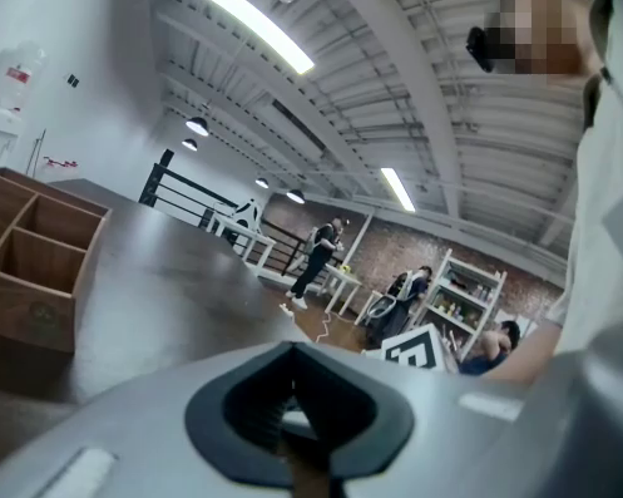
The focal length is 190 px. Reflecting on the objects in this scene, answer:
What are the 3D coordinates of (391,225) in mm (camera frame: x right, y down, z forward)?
(1845, -548, 4234)

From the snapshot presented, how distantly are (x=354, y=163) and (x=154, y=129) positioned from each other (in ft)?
16.41

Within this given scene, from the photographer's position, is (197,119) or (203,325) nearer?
(203,325)

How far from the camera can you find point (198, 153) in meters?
4.18

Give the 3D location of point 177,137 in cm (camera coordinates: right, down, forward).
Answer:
(-345.1, -302.2, 384.8)

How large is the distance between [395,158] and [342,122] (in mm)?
1067

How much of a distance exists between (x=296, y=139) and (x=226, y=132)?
91.18 inches

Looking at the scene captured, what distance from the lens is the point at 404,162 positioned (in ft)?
9.73

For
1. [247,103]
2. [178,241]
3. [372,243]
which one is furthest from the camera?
[372,243]

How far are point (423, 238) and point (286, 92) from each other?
3.63m

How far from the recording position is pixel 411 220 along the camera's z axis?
156.27 inches

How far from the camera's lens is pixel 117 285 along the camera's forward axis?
0.20 m

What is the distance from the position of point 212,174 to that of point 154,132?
6.546ft

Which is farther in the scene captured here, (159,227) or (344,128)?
(344,128)

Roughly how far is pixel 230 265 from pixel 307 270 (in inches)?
93.93

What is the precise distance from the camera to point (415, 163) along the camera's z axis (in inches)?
111.11

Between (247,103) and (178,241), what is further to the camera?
(247,103)

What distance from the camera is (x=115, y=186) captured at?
9.913ft

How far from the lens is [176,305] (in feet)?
0.85

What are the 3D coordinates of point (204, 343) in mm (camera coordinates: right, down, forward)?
(-148, 134, 224)

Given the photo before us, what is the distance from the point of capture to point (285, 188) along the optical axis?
16.973ft

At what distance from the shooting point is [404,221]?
160.18 inches

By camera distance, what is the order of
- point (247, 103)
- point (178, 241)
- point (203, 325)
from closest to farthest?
point (203, 325), point (178, 241), point (247, 103)
